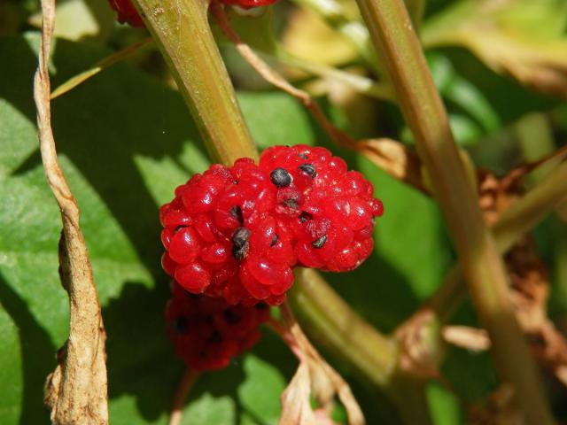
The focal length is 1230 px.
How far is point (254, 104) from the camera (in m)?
0.108
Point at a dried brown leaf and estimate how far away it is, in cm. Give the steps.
Pixel: (368, 147)
Edges: (211, 11), (425, 189)
Apparent size = √((425 - 211)² + (189 - 11)²) = 278 px
Actual size ≈ 2.2 cm
Distance from the camera = focal length × actual size / apparent size = 1230 × 2.2 / 278 = 9.7 cm
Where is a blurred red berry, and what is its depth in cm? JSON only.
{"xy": [211, 328], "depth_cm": 9.2}
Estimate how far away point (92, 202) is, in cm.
9.3
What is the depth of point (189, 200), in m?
0.080
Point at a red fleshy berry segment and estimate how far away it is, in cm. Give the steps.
Pixel: (267, 223)
Edges: (164, 255), (378, 200)
Apparent size = √((378 - 164)² + (255 - 200)²) = 221 px
Actual size ≈ 1.4 cm
Distance from the camera = focal length × actual size / apparent size = 1230 × 1.4 / 221 = 7.8 cm
